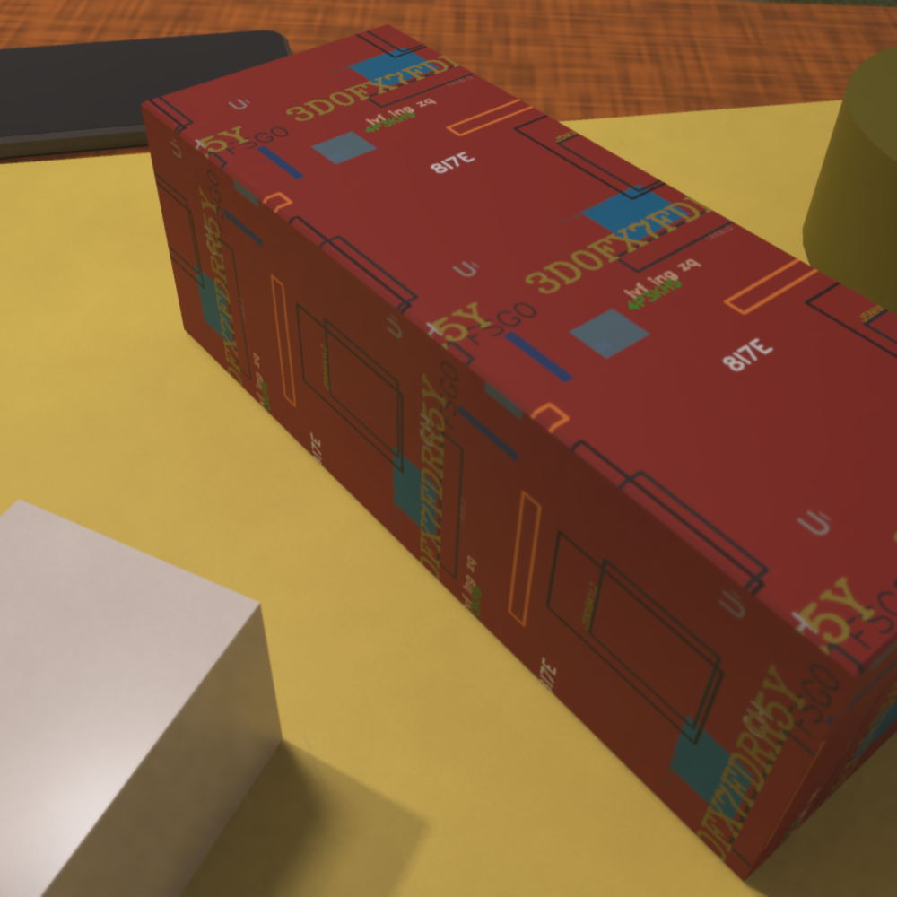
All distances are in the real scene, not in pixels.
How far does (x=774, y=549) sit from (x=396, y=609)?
9.9 cm

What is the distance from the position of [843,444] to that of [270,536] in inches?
5.17

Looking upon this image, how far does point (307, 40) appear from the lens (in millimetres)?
432

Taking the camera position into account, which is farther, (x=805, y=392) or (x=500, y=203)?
(x=500, y=203)

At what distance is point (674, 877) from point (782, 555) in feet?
0.238

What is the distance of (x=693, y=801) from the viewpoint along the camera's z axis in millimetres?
194

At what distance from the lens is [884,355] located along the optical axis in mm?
191

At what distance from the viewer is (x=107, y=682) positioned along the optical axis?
0.167 meters

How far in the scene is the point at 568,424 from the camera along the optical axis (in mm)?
176

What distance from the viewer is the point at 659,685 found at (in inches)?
7.28

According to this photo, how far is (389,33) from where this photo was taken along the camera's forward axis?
279mm

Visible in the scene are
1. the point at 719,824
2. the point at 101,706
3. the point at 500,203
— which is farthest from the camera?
the point at 500,203

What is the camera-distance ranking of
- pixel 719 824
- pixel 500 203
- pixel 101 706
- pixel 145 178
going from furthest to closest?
pixel 145 178 > pixel 500 203 > pixel 719 824 > pixel 101 706

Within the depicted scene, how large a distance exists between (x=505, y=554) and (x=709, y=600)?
0.054 meters

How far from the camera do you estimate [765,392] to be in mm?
183

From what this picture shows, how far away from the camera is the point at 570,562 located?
0.190 meters

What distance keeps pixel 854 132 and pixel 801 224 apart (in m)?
0.051

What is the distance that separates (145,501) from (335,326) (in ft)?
0.231

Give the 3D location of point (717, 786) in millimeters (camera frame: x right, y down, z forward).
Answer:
(47, 59, 185)

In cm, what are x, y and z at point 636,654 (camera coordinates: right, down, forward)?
(3.3, 3.6, 18.6)

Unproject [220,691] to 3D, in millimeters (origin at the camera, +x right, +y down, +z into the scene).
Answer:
(-38, 40, 176)
